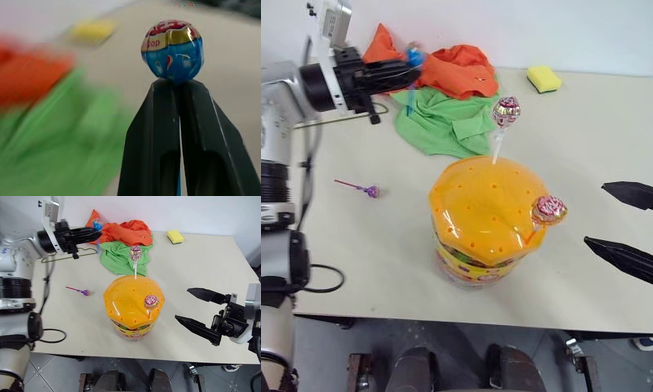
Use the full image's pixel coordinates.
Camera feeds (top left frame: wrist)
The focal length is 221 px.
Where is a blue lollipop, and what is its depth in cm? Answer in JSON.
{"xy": [173, 51], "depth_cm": 8.5}
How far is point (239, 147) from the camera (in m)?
0.063
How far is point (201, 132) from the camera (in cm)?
6.3
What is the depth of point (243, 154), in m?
0.061
